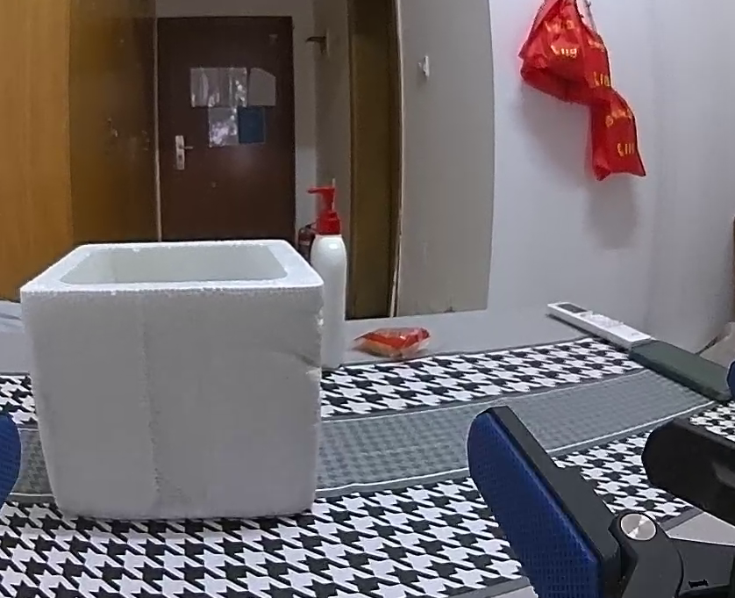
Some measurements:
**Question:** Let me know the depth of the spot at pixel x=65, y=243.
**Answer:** Maybe 139.4 cm.

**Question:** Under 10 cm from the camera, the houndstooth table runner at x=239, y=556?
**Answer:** no

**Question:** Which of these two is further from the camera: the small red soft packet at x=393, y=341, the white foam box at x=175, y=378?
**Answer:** The small red soft packet is farther.

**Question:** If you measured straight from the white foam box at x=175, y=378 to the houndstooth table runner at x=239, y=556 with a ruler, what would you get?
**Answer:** They're about 11.9 cm apart.

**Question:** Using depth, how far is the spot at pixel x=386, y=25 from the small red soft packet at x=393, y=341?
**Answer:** Roughly 257.1 cm in a straight line.

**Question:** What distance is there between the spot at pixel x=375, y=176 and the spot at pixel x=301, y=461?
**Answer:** Somewhere around 281.6 cm.

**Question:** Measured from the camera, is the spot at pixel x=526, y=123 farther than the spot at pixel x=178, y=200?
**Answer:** no

